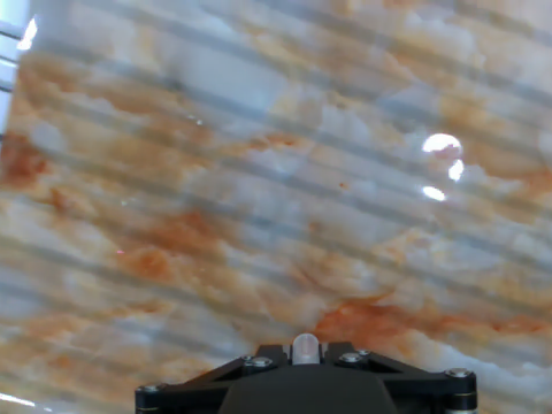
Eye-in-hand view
Where along the depth axis is point [181, 214], counting from the camera, in metres? Round it. Use a full sentence.
Answer: From where the picture was taken, point [181, 214] is about 0.42 metres away.
Where along the depth axis is point [23, 110], counting from the camera, in metres? Round it. Use a full sentence.
Answer: From where the picture was taken, point [23, 110] is about 0.41 metres away.
Where along the depth axis is point [48, 311], counting from the camera, in metres? Round it. Use a full sentence.
Answer: From where the picture was taken, point [48, 311] is about 0.45 metres away.
Where along the depth axis is point [167, 71], counting from the camera, in metres? Round it. Use a full sentence.
Answer: From where the picture was taken, point [167, 71] is about 0.40 metres away.
Where along the depth axis is point [6, 135], counting from the camera, in metres? Round it. Use a full sentence.
Answer: From where the picture was taken, point [6, 135] is about 0.42 metres away.
Where along the depth axis is point [193, 199], counting from the camera, in metres? Round it. Use a full sentence.
Answer: From where the picture was taken, point [193, 199] is about 0.42 metres away.
Depth estimate for point [144, 139], please. Use metres. Round it. Use a full sentence.
Answer: The distance from the camera to point [144, 139] is 0.41 metres.
Let me check the distance from point [181, 214] to point [144, 139]. Use metres. Round it. Use a full sentence.
Answer: distance from point [181, 214] to point [144, 139] is roughly 0.06 metres
